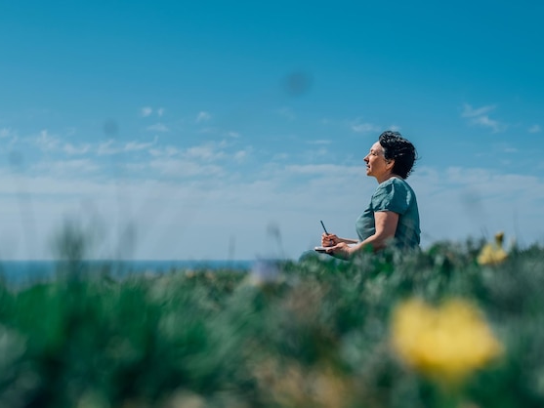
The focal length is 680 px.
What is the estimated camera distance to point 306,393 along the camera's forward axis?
6.88 ft

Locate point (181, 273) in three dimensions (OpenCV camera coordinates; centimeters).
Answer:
(-51, 39, 381)

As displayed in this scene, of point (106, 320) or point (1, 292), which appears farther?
point (1, 292)

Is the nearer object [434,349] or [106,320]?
[434,349]

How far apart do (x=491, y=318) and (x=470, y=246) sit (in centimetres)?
155

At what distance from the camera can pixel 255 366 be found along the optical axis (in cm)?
245

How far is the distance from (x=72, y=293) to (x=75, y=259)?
8.4 inches

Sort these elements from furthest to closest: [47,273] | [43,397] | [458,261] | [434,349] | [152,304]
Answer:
[458,261], [47,273], [152,304], [43,397], [434,349]

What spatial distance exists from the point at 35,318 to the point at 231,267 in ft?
7.12

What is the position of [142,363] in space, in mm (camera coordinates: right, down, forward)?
(-424, 522, 2207)

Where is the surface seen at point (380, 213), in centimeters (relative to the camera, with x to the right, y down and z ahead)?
(96, 8, 601)

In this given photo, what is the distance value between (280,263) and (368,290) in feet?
3.71

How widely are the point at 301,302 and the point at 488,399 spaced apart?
681 millimetres

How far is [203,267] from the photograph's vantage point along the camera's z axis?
4.43 metres

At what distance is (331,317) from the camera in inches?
109

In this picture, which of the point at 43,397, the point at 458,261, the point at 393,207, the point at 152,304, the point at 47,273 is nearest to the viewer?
the point at 43,397

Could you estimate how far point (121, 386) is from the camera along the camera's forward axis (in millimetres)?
2169

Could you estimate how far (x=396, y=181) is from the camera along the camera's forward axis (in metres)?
6.19

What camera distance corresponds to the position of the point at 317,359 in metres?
2.38

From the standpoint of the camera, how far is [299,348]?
2.44 m

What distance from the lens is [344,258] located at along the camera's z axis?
5.86 m

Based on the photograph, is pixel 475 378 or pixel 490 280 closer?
pixel 475 378

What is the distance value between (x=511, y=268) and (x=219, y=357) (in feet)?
5.19
